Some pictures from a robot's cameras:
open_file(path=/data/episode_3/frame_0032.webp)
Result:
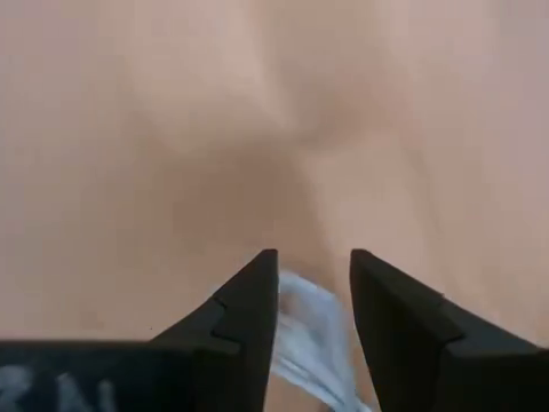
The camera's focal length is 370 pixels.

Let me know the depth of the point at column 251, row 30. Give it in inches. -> 5.9
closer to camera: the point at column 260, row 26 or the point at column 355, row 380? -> point at column 260, row 26
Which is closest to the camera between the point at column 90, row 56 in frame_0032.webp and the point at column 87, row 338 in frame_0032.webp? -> point at column 90, row 56 in frame_0032.webp
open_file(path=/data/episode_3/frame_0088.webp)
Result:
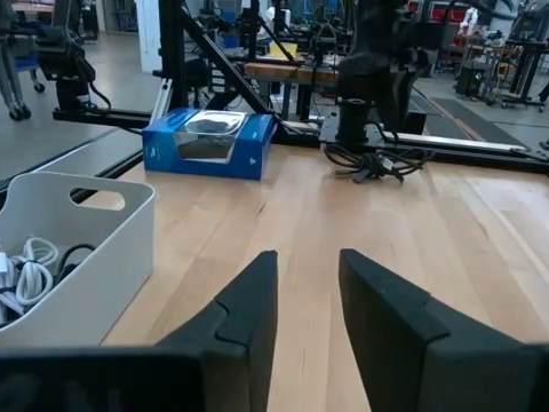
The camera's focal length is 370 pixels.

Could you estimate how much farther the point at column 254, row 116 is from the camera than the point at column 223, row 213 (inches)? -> 7.7
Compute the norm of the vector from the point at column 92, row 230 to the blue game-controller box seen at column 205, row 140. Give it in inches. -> 9.5
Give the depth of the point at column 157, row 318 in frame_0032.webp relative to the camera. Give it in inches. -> 6.6
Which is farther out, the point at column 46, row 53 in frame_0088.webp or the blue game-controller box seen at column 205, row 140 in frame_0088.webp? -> point at column 46, row 53 in frame_0088.webp
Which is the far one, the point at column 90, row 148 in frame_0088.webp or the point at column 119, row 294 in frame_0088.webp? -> point at column 90, row 148 in frame_0088.webp
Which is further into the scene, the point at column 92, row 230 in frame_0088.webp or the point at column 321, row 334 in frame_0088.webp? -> point at column 92, row 230 in frame_0088.webp
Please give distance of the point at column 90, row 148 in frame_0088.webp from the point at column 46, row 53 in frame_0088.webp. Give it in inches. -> 91.7
